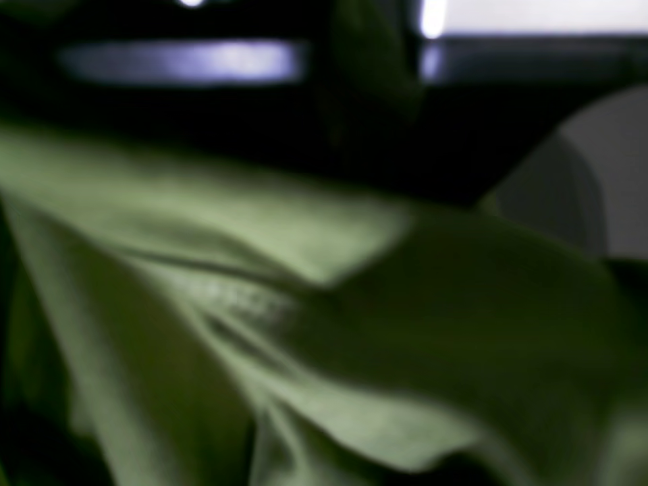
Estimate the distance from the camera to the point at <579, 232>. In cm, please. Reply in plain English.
9.6 centimetres from the camera.
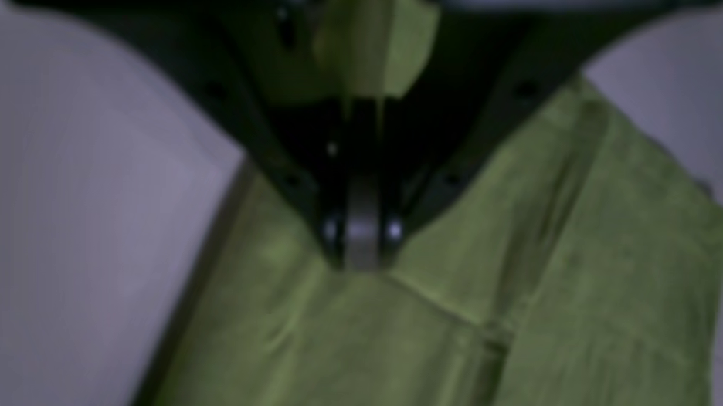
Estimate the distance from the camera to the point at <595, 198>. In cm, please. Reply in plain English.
19.2 centimetres from the camera.
